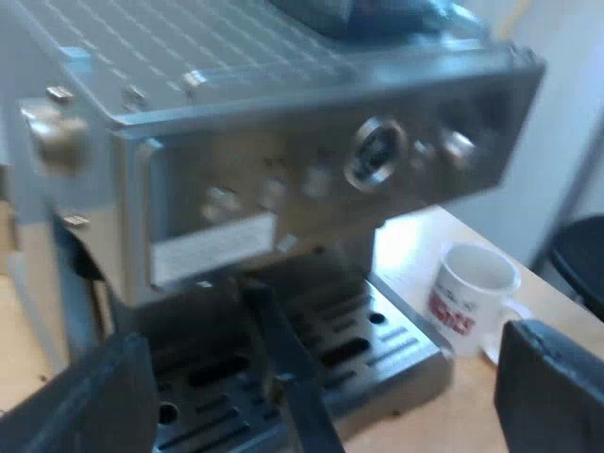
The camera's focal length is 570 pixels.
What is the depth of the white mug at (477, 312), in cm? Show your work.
Physical size ≈ 11.6 cm
Edges: (464, 355), (497, 251)
Size in pixels = √((497 − 464)² + (355 − 251)²) = 109 px
Depth = focal length × physical size ÷ size in pixels = 570 × 11.6 ÷ 109 = 60.7 cm
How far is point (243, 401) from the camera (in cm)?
45.2
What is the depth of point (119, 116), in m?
0.231
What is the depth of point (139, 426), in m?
0.110
